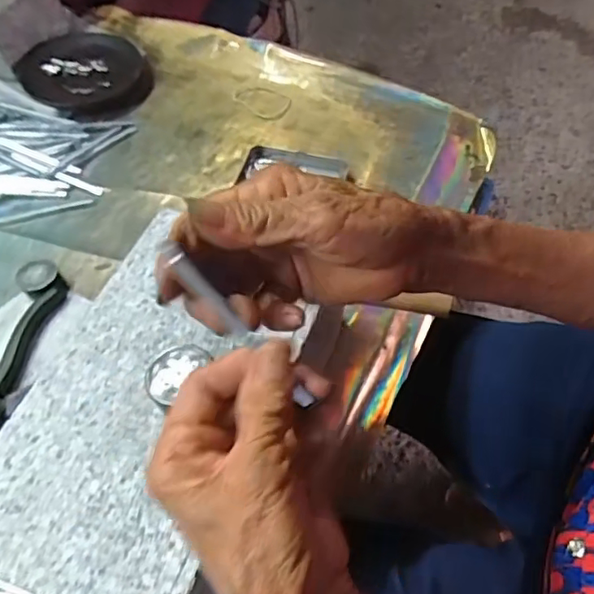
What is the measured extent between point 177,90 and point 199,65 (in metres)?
0.044

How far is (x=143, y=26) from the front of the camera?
715 millimetres

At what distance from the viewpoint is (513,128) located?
1303mm

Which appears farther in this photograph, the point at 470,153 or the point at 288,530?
the point at 470,153

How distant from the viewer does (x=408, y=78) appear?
1464mm

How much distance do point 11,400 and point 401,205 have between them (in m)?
0.327

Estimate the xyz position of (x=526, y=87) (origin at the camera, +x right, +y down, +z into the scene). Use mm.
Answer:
(590, -537, 1379)

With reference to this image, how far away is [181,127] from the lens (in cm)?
60.6

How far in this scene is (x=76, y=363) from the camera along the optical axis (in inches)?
14.55

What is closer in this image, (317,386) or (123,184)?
(317,386)

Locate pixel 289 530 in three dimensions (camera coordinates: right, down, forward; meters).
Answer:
(-0.001, 0.084, 0.204)

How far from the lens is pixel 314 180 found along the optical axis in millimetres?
258

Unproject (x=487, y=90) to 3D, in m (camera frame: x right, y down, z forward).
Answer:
(0.483, -0.519, 1.370)

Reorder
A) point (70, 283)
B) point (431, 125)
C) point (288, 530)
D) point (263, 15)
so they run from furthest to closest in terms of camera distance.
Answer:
point (263, 15)
point (431, 125)
point (70, 283)
point (288, 530)

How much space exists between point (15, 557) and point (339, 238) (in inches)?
9.11

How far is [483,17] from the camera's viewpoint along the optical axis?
156.5 centimetres

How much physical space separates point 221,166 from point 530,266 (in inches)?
13.98

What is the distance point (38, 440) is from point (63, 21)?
55.3cm

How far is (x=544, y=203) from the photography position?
117.7cm

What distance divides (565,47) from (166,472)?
1.656 meters

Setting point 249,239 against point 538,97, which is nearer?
point 249,239

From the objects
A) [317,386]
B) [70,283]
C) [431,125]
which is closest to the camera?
[317,386]

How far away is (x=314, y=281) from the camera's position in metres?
0.286
